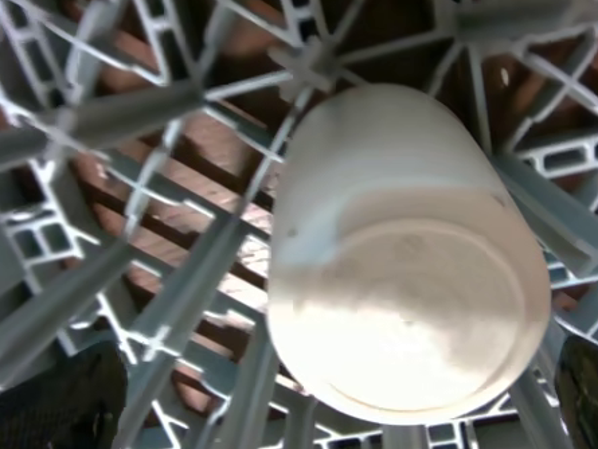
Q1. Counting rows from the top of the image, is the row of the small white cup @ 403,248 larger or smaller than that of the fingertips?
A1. smaller

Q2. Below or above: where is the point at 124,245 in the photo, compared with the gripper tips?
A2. above

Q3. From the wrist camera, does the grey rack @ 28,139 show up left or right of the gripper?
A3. left

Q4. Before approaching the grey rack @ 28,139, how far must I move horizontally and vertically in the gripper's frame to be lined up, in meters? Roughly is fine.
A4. left by 0.07m and up by 0.05m

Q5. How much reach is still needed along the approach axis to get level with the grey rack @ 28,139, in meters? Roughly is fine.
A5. 0.02m

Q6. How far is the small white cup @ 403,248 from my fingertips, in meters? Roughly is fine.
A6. 0.04m

